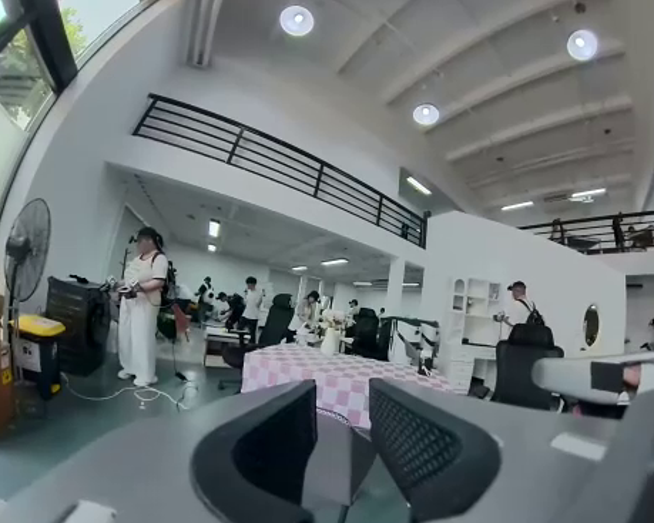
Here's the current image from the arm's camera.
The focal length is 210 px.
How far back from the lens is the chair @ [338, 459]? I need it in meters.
About 0.46 meters.

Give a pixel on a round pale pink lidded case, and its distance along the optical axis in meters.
Not in the image.

